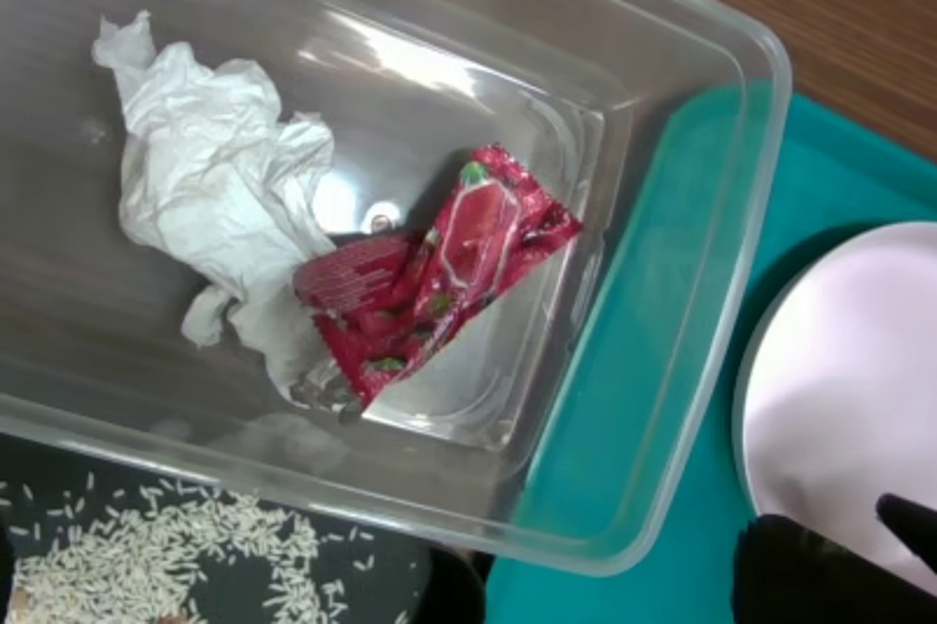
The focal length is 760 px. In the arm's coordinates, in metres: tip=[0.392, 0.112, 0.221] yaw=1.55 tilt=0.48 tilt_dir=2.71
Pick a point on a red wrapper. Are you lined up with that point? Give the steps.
Red wrapper: at (398, 288)
Where the gripper would land: (263, 351)
Error right in the picture ≈ 0.050 m
Error up in the picture ≈ 0.026 m
Picture right, in the arm's axes = (cos(yaw), sin(yaw)) = (cos(1.55), sin(1.55)) = (0.021, 1.000)
Picture up, in the arm's axes = (-sin(yaw), cos(yaw)) = (-1.000, 0.021)
Move = error right * picture right + error up * picture up = 0.050 * (0.021, 1.000) + 0.026 * (-1.000, 0.021) = (-0.025, 0.051) m
New position = tip + move = (0.392, 0.112) + (-0.025, 0.051) = (0.367, 0.163) m
Distance to move = sqrt((-0.025)^2 + 0.051^2) = 0.057 m
Lined up (within 0.02 m)? 0.057 >= 0.02, so no
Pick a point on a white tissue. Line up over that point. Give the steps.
White tissue: at (220, 169)
Where the gripper would land: (263, 351)
Error right in the picture ≈ -0.017 m
Error up in the picture ≈ 0.067 m
Picture right, in the arm's axes = (cos(yaw), sin(yaw)) = (cos(1.55), sin(1.55)) = (0.021, 1.000)
Picture up, in the arm's axes = (-sin(yaw), cos(yaw)) = (-1.000, 0.021)
Move = error right * picture right + error up * picture up = -0.017 * (0.021, 1.000) + 0.067 * (-1.000, 0.021) = (-0.067, -0.016) m
New position = tip + move = (0.392, 0.112) + (-0.067, -0.016) = (0.325, 0.096) m
Distance to move = sqrt((-0.067)^2 + (-0.016)^2) = 0.069 m
Lined up already (within 0.02 m)? 0.069 >= 0.02, so no
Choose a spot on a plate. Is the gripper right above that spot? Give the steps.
Plate: at (905, 398)
Where the gripper would land: (263, 351)
Error right in the picture ≈ 0.319 m
Error up in the picture ≈ -0.028 m
Picture right, in the arm's axes = (cos(yaw), sin(yaw)) = (cos(1.55), sin(1.55)) = (0.021, 1.000)
Picture up, in the arm's axes = (-sin(yaw), cos(yaw)) = (-1.000, 0.021)
Move = error right * picture right + error up * picture up = 0.319 * (0.021, 1.000) + (-0.028) * (-1.000, 0.021) = (0.035, 0.318) m
New position = tip + move = (0.392, 0.112) + (0.035, 0.318) = (0.427, 0.430) m
Distance to move = sqrt(0.035^2 + 0.318^2) = 0.320 m
Lined up (within 0.02 m)? 0.320 >= 0.02, so no
